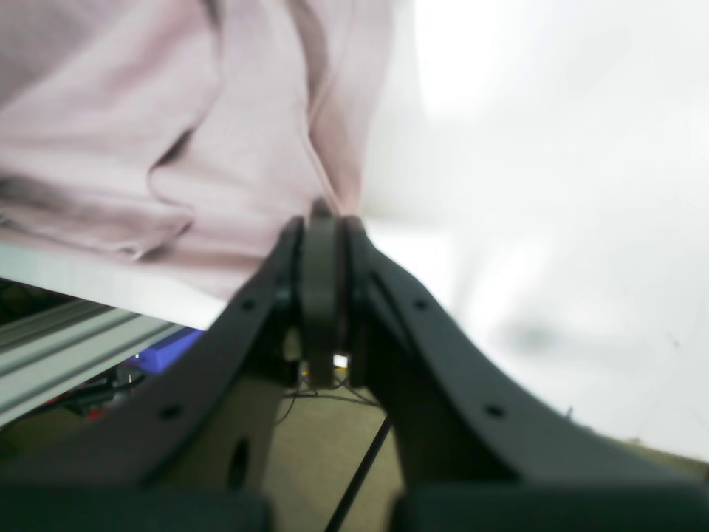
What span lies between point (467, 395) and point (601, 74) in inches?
5.34

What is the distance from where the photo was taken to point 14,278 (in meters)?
0.309

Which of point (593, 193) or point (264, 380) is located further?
point (593, 193)

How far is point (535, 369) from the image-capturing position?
181mm

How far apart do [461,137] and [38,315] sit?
1.350 ft

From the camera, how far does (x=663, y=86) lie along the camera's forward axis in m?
0.137

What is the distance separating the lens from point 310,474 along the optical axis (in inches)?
49.84

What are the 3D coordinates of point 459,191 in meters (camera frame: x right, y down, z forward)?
(0.044, -0.032, 0.173)

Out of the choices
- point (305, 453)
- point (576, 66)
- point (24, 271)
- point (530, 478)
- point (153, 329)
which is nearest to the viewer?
point (530, 478)

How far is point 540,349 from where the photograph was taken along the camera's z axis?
0.178 metres

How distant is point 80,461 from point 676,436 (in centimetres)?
20.4

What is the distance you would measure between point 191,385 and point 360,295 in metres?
0.041

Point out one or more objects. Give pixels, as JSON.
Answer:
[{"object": "T-shirt", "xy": [85, 148]}]

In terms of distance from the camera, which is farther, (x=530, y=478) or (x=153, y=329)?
(x=153, y=329)

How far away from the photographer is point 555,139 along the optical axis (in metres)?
0.154

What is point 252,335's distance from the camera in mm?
75

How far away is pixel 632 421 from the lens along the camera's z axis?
170 millimetres

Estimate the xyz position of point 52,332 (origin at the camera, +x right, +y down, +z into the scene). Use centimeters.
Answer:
(-27.2, 6.0, 34.9)
